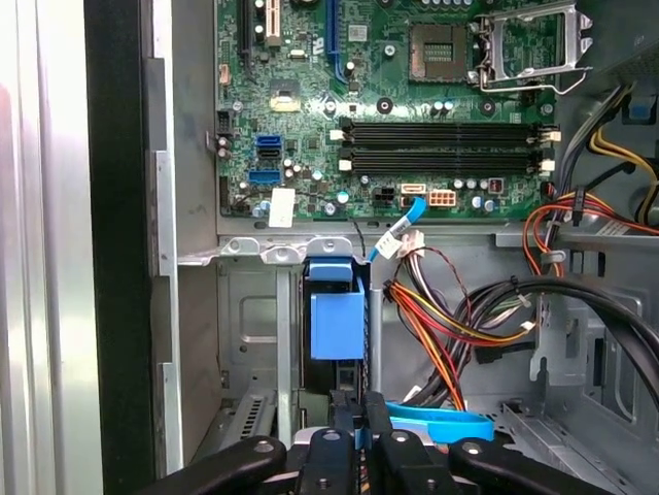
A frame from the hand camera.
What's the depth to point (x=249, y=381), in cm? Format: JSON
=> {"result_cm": 31.8}
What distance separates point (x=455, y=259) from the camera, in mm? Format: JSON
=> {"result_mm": 313}
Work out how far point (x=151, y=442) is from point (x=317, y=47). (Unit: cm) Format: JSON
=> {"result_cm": 26.6}
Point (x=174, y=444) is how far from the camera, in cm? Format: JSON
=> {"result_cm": 15.1}
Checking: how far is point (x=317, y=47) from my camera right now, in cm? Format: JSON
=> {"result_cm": 29.1}
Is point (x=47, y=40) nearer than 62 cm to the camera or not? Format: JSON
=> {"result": true}
